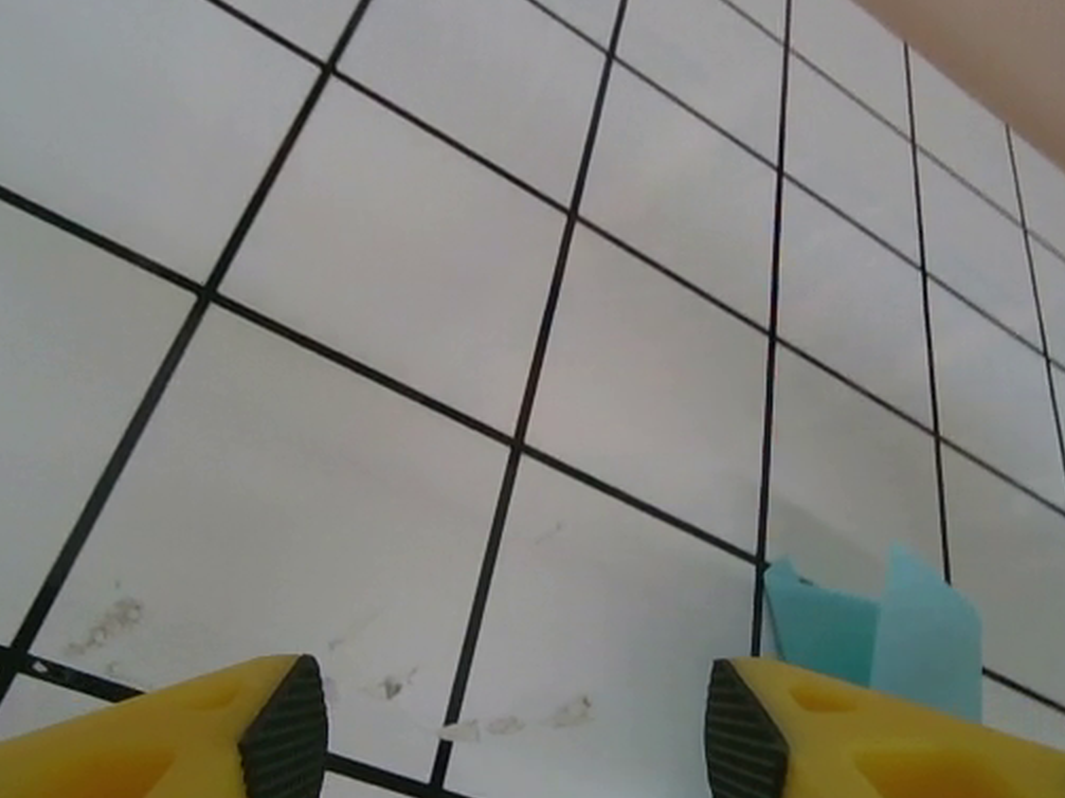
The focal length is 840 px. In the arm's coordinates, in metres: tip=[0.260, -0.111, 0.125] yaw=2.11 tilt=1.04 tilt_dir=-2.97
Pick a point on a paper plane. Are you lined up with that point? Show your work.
Paper plane: pixel (879, 619)
Spot straight below the gripper: (236, 757)
Offset right in the picture ≈ 0.224 m
Offset up in the picture ≈ 0.053 m
Picture right, in the arm's axes = (cos(yaw), sin(yaw)) = (cos(2.11), sin(2.11)) = (-0.513, 0.858)
Picture up, in the arm's axes = (-sin(yaw), cos(yaw)) = (-0.858, -0.513)
Move = offset right · picture right + offset up · picture up = 0.224 · (-0.513, 0.858) + 0.053 · (-0.858, -0.513) = (-0.160, 0.165) m
New position = tip + move = (0.260, -0.111) + (-0.160, 0.165) = (0.100, 0.054) m
Distance to move = √((-0.160)² + 0.165²) = 0.230 m
Lined up (within 0.02 m)? 0.230 ≥ 0.02, so no
